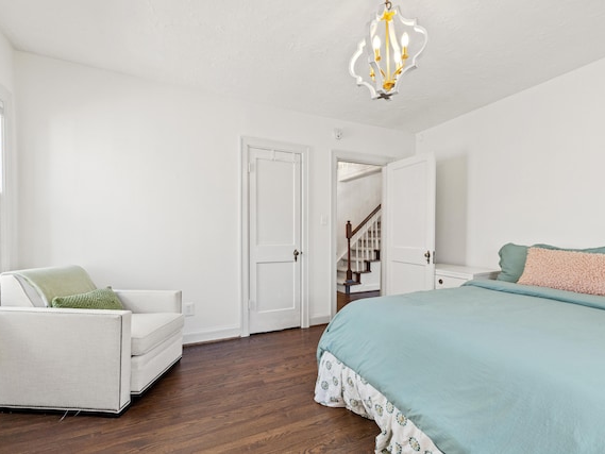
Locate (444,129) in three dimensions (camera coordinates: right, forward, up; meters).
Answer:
(1.80, 3.78, 1.23)

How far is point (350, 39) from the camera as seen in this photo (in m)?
2.20

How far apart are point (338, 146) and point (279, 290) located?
6.14ft

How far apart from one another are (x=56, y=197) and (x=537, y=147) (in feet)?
14.1

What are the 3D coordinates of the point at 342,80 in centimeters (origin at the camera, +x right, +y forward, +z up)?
(38, 281, 135)

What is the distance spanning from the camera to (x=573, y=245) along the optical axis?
251 cm

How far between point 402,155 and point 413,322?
3107mm

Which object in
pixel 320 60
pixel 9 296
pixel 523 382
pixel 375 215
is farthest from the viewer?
pixel 375 215

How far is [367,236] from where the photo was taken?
5953 mm

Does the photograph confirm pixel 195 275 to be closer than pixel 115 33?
No

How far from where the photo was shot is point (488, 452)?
3.13ft

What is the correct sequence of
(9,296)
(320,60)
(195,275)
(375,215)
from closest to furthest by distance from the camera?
(9,296) < (320,60) < (195,275) < (375,215)

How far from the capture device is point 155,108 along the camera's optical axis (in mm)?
2985

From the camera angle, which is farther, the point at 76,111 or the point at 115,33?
the point at 76,111

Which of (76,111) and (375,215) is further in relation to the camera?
(375,215)

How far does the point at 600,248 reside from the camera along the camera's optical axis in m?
2.18

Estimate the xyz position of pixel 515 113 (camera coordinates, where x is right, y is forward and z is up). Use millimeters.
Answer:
(2130, 2969, 1136)

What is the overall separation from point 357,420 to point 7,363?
83.1 inches

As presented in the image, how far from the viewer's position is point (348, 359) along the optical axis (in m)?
1.76

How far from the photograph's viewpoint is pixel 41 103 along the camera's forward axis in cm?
264

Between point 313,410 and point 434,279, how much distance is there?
6.53ft

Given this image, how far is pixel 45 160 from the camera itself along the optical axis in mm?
2648

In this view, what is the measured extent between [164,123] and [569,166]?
3.69 metres
